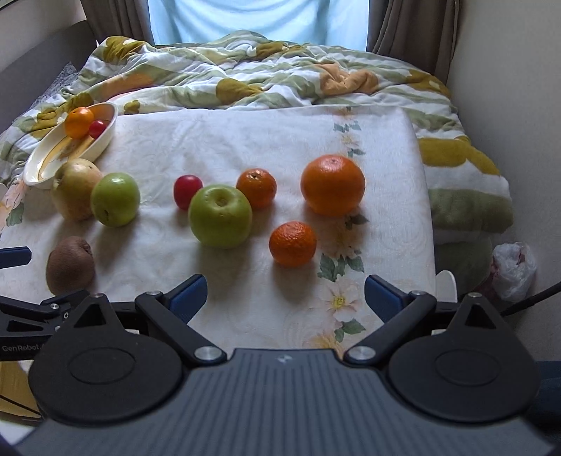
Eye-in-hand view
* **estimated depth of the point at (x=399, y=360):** 5.0 centimeters.
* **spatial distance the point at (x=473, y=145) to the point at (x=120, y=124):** 107.7 centimeters.
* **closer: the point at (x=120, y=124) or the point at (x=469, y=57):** The point at (x=120, y=124).
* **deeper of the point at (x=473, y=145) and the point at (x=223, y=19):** The point at (x=223, y=19).
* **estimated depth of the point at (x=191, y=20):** 116.6 centimeters.
